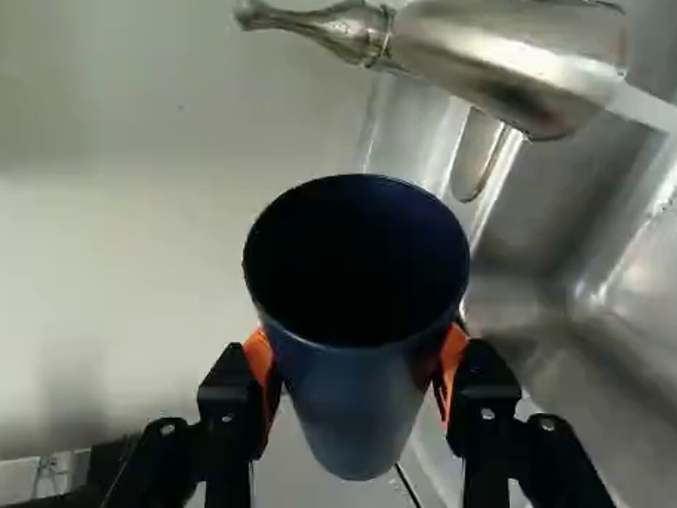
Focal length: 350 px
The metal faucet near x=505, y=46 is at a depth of 13 cm.
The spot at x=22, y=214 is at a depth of 36 cm.
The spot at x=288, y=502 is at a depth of 41 cm.
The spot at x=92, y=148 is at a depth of 36 cm.
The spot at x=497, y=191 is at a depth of 37 cm.
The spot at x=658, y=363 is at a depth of 38 cm.
